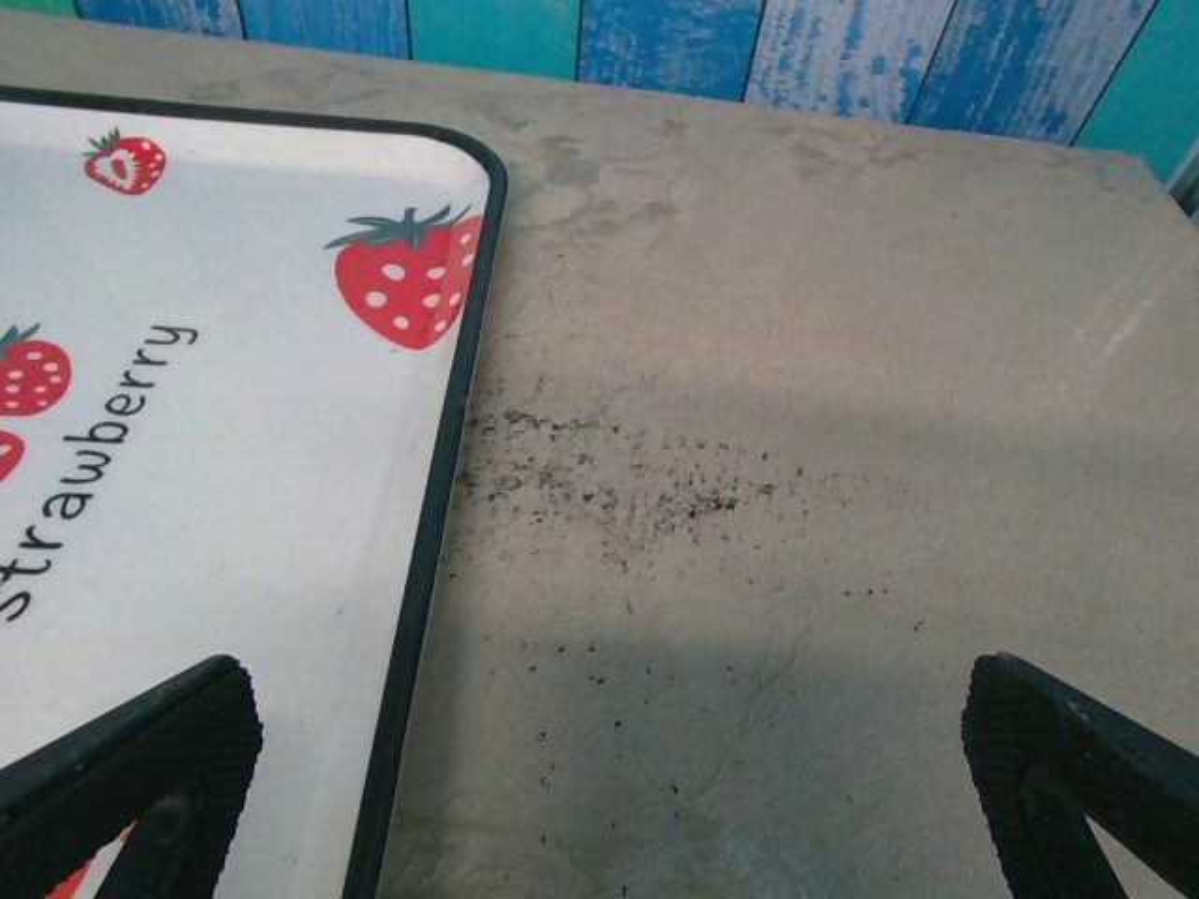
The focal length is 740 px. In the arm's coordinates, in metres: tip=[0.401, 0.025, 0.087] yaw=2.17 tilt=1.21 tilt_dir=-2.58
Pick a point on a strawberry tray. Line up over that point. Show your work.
Strawberry tray: pixel (248, 291)
Going straight down, the gripper lands at: (572, 848)
Gap right in the picture ≈ -0.120 m
Gap up in the picture ≈ 0.172 m
Picture right, in the arm's axes = (cos(yaw), sin(yaw)) = (cos(2.17), sin(2.17)) = (-0.564, 0.826)
Picture up, in the arm's axes = (-sin(yaw), cos(yaw)) = (-0.826, -0.564)
Move = gap right × picture right + gap up × picture up = -0.120 × (-0.564, 0.826) + 0.172 × (-0.826, -0.564) = (-0.074, -0.196) m
Target = tip + move = (0.401, 0.025) + (-0.074, -0.196) = (0.327, -0.171) m
Length of the move = √((-0.074)² + (-0.196)²) = 0.210 m
Lined up before moving (within 0.02 m)? 0.210 ≥ 0.02, so no
